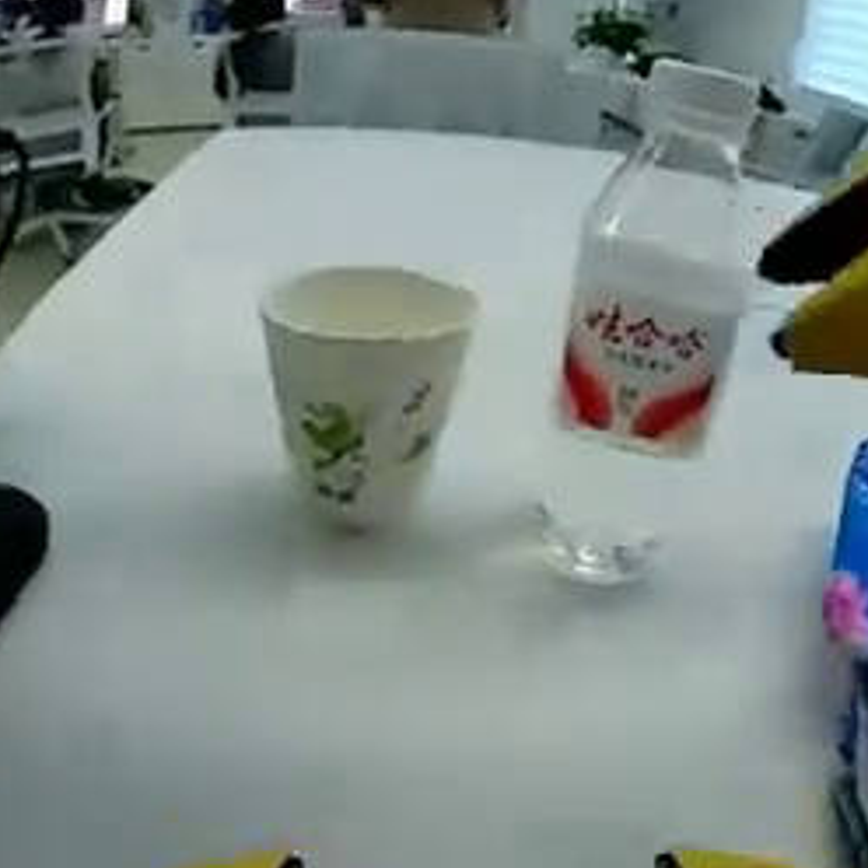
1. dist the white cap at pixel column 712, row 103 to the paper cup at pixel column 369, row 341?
About 12.1 cm.
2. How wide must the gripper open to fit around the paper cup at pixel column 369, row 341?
Looks like 6.0 cm.
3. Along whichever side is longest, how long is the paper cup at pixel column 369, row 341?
I make the paper cup at pixel column 369, row 341 about 9.1 cm.
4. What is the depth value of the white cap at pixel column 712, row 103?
It's roughly 16.7 cm from the lens.
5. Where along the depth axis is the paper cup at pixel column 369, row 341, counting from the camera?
The paper cup at pixel column 369, row 341 sits about 21.3 cm away.
